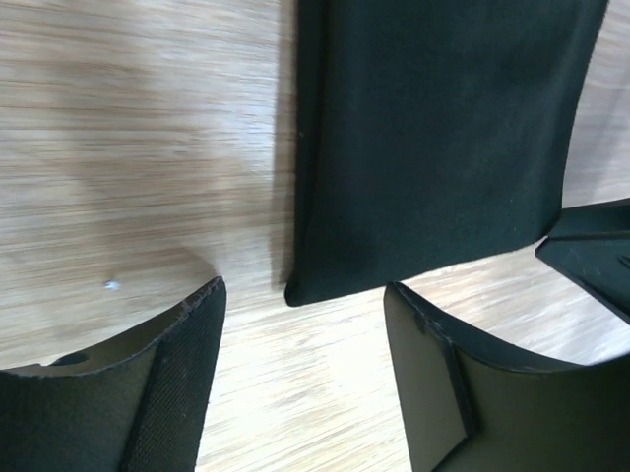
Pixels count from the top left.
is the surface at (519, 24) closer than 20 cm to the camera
Yep
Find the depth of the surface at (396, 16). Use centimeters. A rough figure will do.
Around 13 cm
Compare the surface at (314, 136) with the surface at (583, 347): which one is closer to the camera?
The surface at (314, 136)
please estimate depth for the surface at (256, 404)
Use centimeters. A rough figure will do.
Around 20 cm
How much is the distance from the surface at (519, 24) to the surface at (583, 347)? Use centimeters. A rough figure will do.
Around 43 cm
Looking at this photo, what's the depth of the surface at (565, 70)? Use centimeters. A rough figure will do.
Around 19 cm
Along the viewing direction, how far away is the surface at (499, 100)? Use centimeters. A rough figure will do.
Around 17 cm
